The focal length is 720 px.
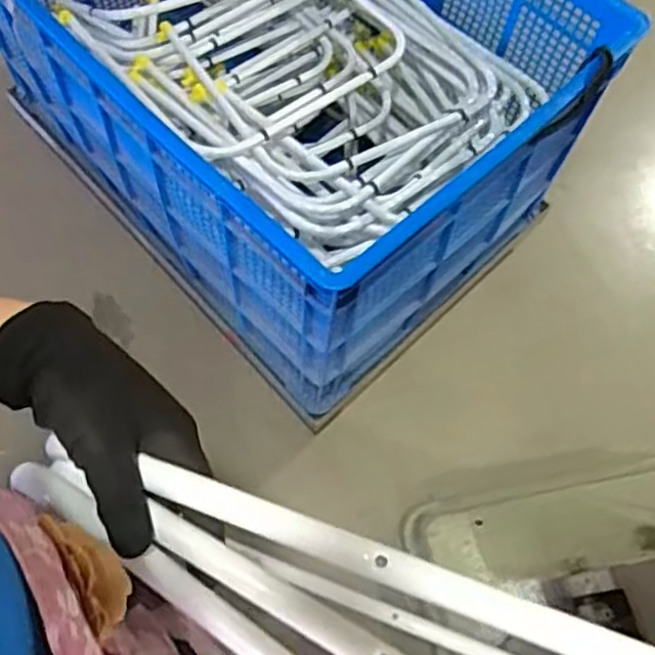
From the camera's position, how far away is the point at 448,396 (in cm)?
156.7

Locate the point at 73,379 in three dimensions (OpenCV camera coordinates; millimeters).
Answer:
(-135, 27, 380)

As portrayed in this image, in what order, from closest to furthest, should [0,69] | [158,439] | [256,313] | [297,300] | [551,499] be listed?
1. [158,439]
2. [297,300]
3. [256,313]
4. [551,499]
5. [0,69]

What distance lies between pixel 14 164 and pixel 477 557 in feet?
5.44

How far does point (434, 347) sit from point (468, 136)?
0.54m

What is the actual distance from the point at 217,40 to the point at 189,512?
108.7cm

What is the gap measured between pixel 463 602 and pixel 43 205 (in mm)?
2095

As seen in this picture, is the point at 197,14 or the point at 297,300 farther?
the point at 197,14

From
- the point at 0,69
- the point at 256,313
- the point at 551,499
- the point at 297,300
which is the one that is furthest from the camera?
the point at 0,69

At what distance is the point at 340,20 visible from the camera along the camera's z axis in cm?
132.0

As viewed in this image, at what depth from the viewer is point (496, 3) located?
1218 millimetres

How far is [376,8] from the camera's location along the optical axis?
1.30 m

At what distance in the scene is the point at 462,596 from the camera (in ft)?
1.14

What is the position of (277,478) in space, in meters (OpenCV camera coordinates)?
(-0.099, 0.288, 1.447)

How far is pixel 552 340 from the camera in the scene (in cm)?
162.9

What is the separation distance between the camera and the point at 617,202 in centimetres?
174.4

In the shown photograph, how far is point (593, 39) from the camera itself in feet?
3.70

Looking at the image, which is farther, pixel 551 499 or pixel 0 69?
pixel 0 69

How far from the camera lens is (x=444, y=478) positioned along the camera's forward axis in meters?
1.44

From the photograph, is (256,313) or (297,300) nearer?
(297,300)

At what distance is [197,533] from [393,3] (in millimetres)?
1180

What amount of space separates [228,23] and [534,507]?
3.417 ft

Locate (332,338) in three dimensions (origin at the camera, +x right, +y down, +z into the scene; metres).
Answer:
(0.006, 0.013, 1.056)
